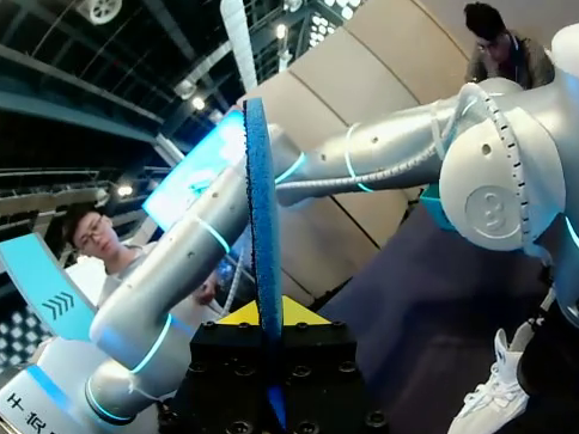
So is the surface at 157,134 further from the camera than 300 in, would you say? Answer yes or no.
no
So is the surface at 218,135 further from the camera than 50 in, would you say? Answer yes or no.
yes
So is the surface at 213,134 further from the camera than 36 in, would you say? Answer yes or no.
yes
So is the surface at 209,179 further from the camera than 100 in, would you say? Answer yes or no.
no
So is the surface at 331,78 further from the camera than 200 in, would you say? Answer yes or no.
no
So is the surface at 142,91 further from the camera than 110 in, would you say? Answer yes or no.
yes
